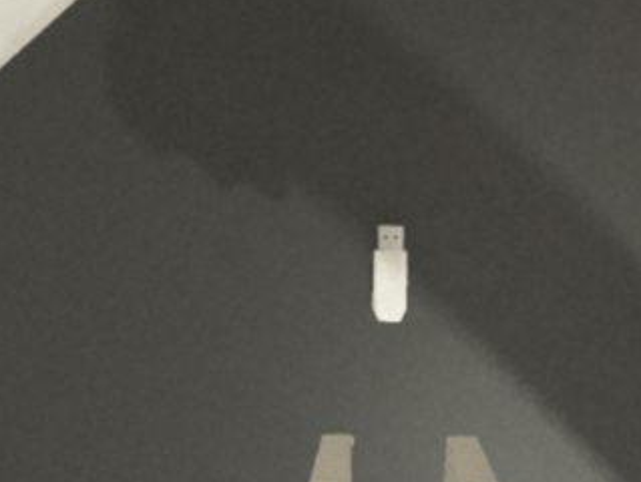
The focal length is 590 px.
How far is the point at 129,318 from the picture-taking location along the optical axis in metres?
0.32

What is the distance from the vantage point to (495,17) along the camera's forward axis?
29.2 centimetres

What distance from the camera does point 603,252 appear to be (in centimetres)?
28.3

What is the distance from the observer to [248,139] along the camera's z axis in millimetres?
310

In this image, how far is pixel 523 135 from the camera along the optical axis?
289mm

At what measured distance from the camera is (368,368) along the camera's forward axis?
30.0 centimetres

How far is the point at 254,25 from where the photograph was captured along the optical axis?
31.0 centimetres

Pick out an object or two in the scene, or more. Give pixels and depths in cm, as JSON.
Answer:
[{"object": "plug", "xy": [390, 274], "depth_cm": 29.0}]

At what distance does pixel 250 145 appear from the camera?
31.0 cm
